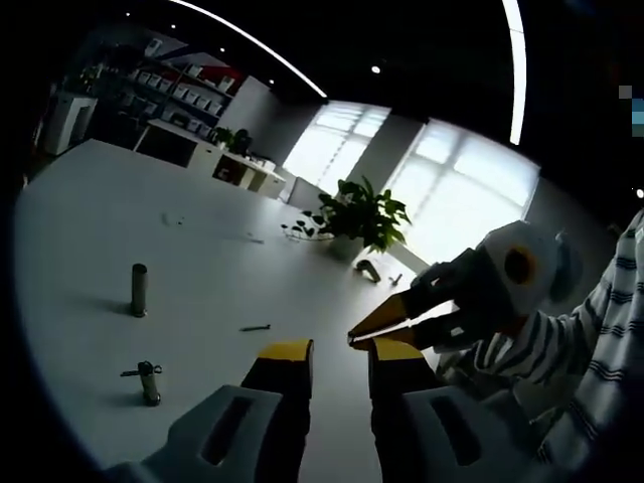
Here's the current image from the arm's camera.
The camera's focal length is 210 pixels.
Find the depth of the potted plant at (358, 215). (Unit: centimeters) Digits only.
86.6
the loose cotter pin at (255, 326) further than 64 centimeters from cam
No.
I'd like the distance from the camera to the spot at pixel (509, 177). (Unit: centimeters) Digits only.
184.9
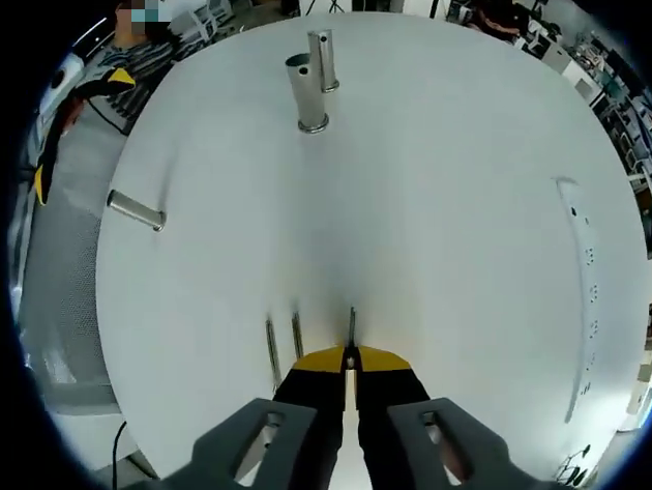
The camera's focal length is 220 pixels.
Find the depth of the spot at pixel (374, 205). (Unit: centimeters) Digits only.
14.5
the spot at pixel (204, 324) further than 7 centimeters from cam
Yes.
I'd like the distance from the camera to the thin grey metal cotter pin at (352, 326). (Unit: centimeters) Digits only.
12.9
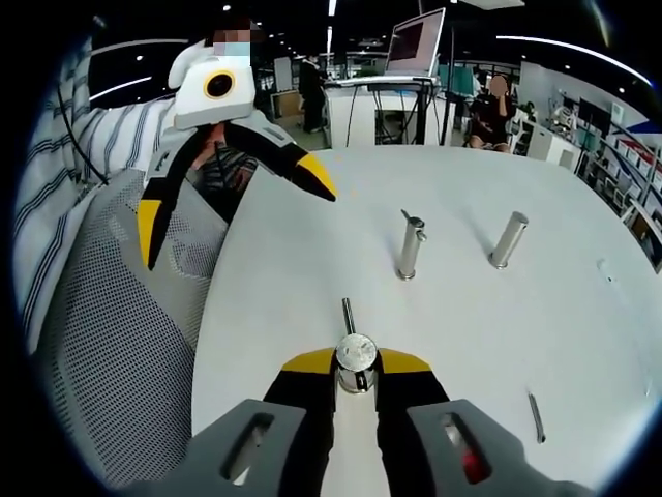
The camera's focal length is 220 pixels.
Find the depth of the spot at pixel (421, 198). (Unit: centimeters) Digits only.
29.8
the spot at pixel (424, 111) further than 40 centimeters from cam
Yes.
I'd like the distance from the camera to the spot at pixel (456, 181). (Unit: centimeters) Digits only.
33.6
